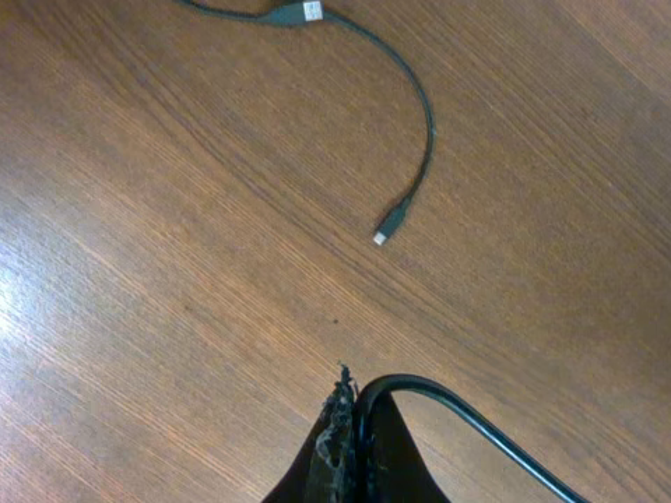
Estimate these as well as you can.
Prompt: How far does the camera sit from point [278, 50]?
Response: From the lens, point [278, 50] is about 340 millimeters away.

Prompt: Who is nearer to the camera, point [410, 468] or point [589, 127]?
Response: Between point [410, 468] and point [589, 127], the one more in the foreground is point [410, 468].

Prompt: Please report the distance between the lens and point [277, 336].
Response: Point [277, 336] appears at a camera distance of 342 millimeters.

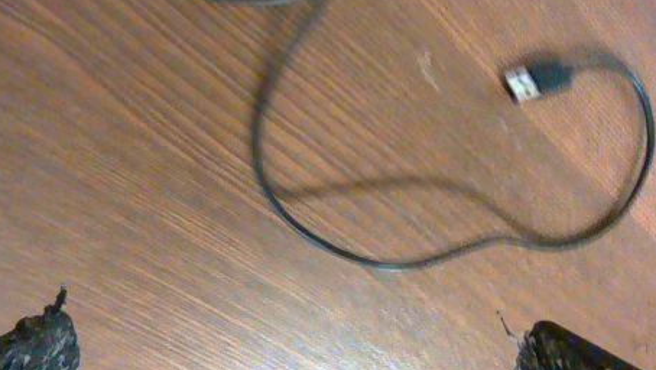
Prompt: How far does the camera sit from point [302, 109]?
Response: From the lens, point [302, 109] is about 188 millimeters away.

Prompt: Who is nearer to the camera, point [627, 185] or point [343, 292]?
Response: Between point [627, 185] and point [343, 292], the one more in the foreground is point [343, 292].

Prompt: Please report the distance between the lens and point [614, 64].
Response: Point [614, 64] appears at a camera distance of 235 millimeters.

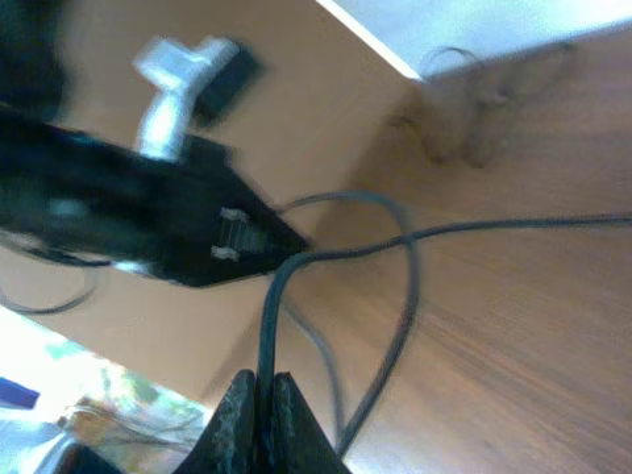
Prompt: How far does the camera sit from point [572, 325]?
Response: From the lens, point [572, 325] is about 367 millimeters away.

Prompt: Who is nearer to the camera, point [225, 270] or point [181, 454]?
Response: Between point [225, 270] and point [181, 454], the one more in the foreground is point [225, 270].

Prompt: Please report the distance between the lens and point [236, 59].
Response: Point [236, 59] appears at a camera distance of 220 millimeters.

